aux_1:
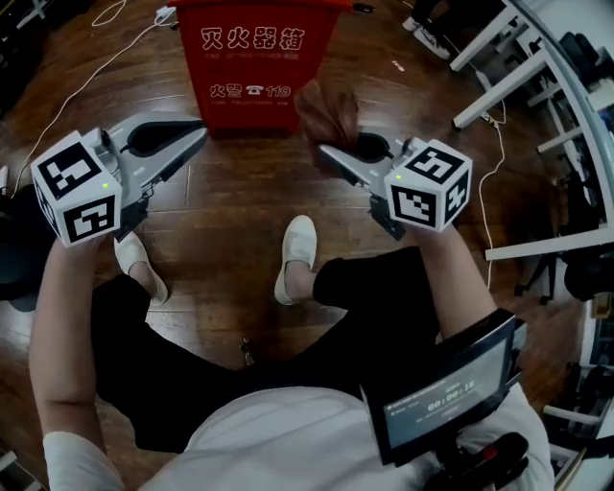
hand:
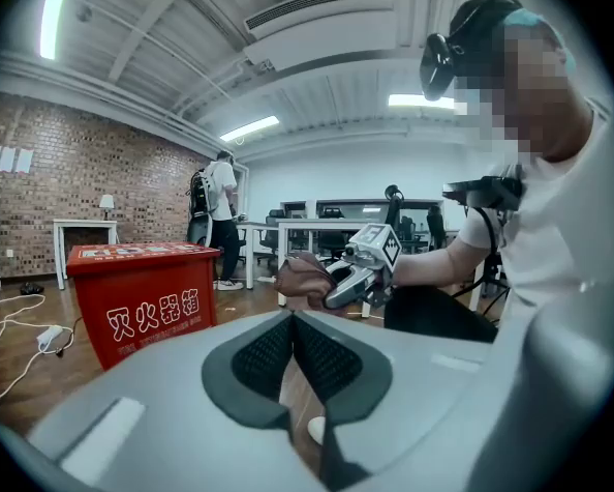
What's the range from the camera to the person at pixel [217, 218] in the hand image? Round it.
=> 4 ft
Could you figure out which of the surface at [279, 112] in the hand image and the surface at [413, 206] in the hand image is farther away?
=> the surface at [413, 206] in the hand image
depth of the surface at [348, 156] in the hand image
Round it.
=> 8 ft
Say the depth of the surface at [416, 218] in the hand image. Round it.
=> 9 ft
